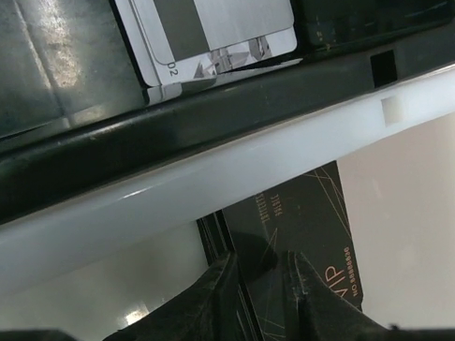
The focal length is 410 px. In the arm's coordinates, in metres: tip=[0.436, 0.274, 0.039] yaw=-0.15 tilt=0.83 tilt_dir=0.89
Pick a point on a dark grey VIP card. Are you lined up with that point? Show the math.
Dark grey VIP card: pixel (292, 218)
Where the gripper would land, going straight down: (253, 253)
Error right in the image ≈ 0.016 m
Error up in the image ≈ 0.012 m
Image right, in the arm's axes = (cos(yaw), sin(yaw)) = (cos(-0.15), sin(-0.15)) = (0.989, -0.149)
Image up, in the arm's axes = (-sin(yaw), cos(yaw)) = (0.149, 0.989)
Move = error right · image right + error up · image up = 0.016 · (0.989, -0.149) + 0.012 · (0.149, 0.989) = (0.018, 0.009) m
New position = tip + move = (0.436, 0.274) + (0.018, 0.009) = (0.454, 0.283) m
Length of the move = √(0.018² + 0.009²) = 0.02012 m
Lined up (within 0.02 m)? 0.02012 ≥ 0.02, so no
